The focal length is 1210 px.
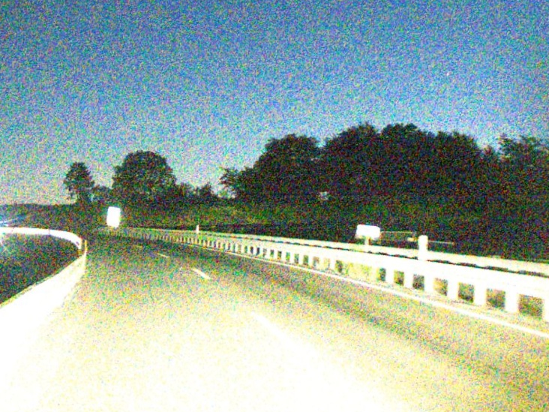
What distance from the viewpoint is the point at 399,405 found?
1016 cm

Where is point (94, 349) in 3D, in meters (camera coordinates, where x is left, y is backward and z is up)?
(2.06, -13.82, -1.57)

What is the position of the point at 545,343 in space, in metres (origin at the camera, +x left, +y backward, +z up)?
(-3.41, -15.50, -1.65)

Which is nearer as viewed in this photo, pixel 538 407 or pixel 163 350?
pixel 538 407

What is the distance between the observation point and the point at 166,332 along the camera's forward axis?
1597 cm

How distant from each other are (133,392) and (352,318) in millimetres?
8607

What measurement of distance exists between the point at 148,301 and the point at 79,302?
1248 mm

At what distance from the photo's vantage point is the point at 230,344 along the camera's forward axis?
14.7 m

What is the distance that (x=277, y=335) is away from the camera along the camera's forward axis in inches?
629

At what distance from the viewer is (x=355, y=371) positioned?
12.3m

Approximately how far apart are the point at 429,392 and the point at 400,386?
0.68 metres

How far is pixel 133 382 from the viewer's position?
36.4 feet

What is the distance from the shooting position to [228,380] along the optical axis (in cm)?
1133

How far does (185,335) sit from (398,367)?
150 inches

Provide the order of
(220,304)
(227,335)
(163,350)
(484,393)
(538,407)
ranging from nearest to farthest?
(538,407), (484,393), (163,350), (227,335), (220,304)

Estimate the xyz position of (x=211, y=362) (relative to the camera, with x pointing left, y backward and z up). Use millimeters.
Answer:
(666, -12858, -1580)

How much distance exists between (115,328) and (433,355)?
4.76 m

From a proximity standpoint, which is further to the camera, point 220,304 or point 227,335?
point 220,304

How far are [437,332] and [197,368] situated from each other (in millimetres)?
5369

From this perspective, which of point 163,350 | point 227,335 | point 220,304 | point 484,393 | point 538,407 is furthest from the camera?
point 220,304

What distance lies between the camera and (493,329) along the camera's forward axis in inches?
686

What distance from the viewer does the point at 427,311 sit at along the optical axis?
20655 mm

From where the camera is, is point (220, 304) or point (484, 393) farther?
point (220, 304)
